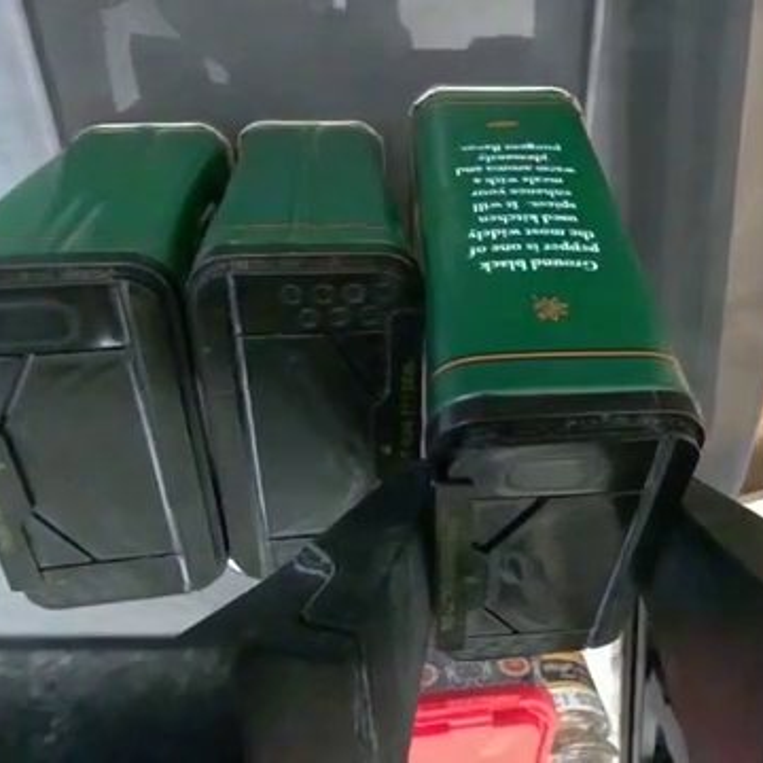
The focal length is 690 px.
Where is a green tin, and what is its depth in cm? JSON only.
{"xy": [45, 338], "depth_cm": 9.0}
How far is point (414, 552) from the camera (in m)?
0.081
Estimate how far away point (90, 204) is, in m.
0.105
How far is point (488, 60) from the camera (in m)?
0.163
